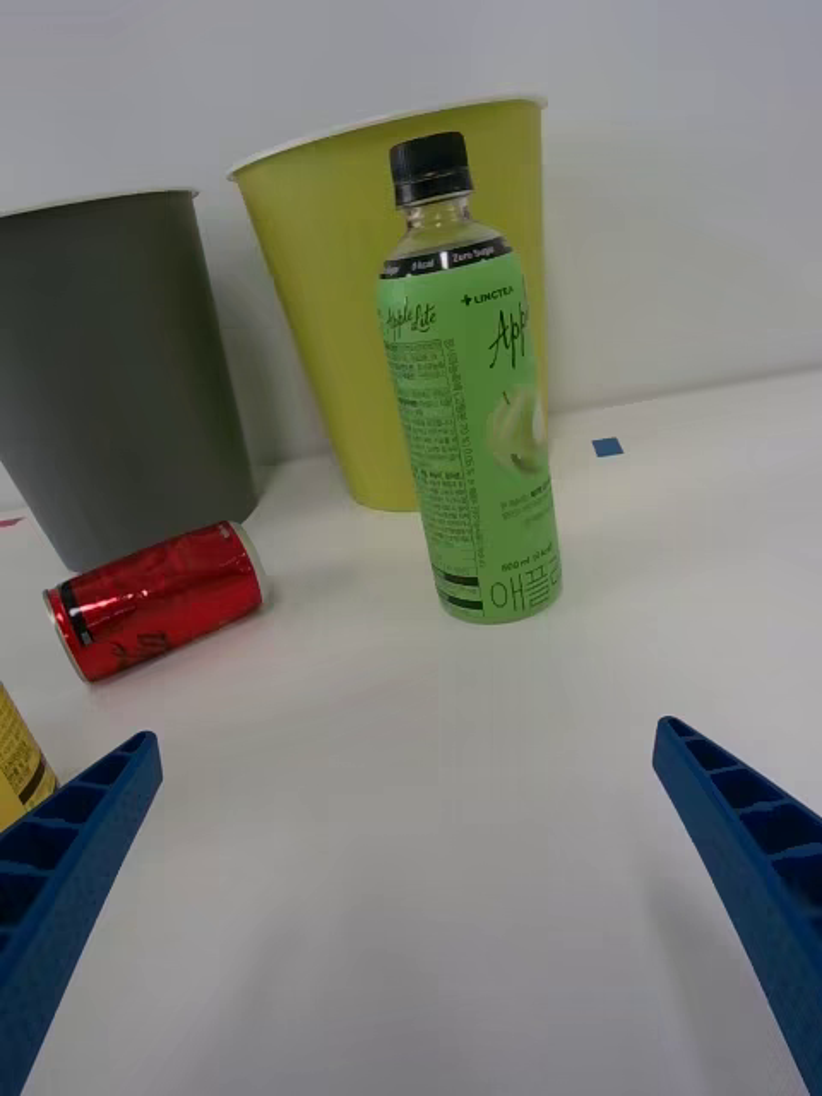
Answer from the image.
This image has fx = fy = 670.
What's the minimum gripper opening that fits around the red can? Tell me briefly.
I'd put it at 55 millimetres.
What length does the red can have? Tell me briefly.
101 millimetres or so.
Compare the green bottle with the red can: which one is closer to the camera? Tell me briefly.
That's the green bottle.
